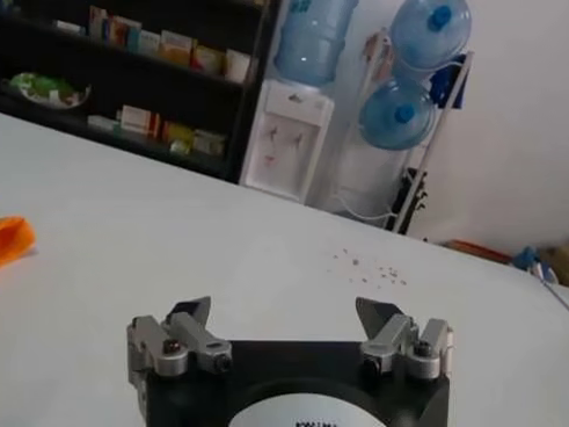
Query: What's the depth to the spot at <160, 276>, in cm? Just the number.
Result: 39.7
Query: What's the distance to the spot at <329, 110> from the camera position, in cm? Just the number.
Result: 153.1
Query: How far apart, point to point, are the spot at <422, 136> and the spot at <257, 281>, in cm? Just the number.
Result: 123.1
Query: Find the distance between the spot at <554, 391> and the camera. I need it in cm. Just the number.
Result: 41.3
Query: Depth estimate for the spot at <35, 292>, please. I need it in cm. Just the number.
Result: 32.6
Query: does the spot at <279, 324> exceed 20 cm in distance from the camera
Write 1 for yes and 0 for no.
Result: 1
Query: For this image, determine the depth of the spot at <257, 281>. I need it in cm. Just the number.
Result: 44.0
